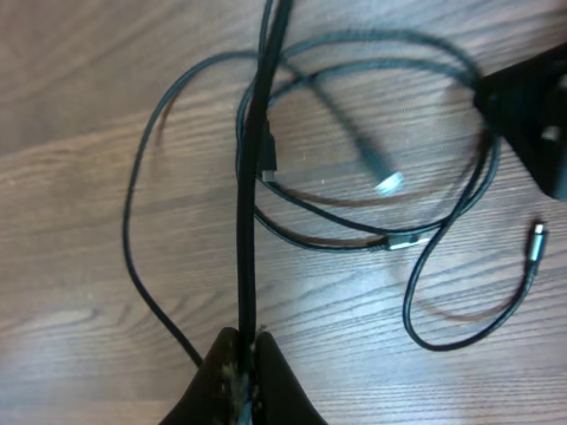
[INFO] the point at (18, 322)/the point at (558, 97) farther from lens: the point at (18, 322)
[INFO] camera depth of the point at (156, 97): 27.8 centimeters
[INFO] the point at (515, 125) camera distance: 19.1 centimeters
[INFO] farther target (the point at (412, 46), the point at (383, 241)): the point at (383, 241)
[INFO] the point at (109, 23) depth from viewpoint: 26.2 centimeters
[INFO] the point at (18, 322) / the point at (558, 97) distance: 47.6 centimeters
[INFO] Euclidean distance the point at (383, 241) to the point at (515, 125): 13.1 centimeters
